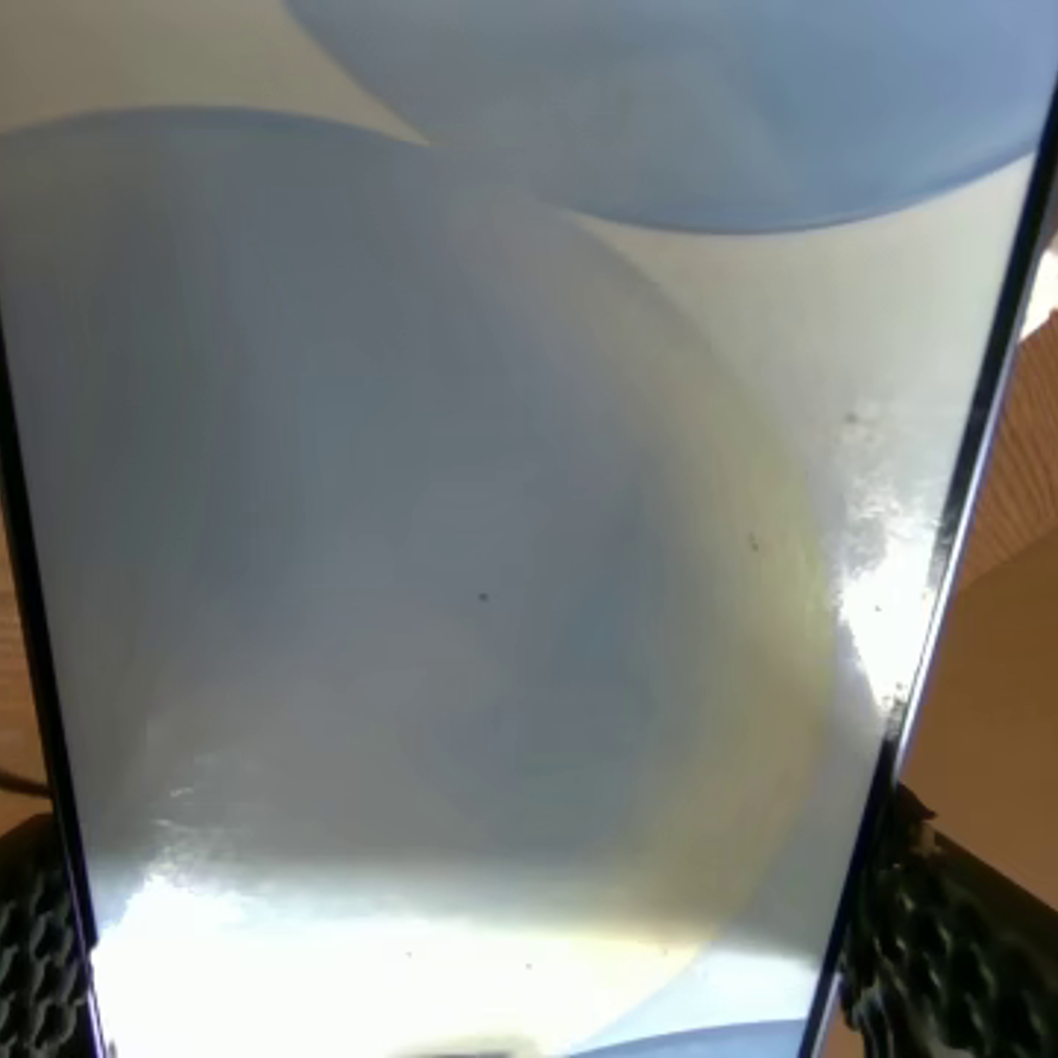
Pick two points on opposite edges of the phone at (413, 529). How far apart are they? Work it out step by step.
Physical span ≈ 7.3 cm
Edges: (10, 529), (962, 529)
Span in the image = 962 − 10 = 952 px
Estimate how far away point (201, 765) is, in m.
0.081
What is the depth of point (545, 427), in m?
0.069
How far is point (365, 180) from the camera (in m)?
0.061
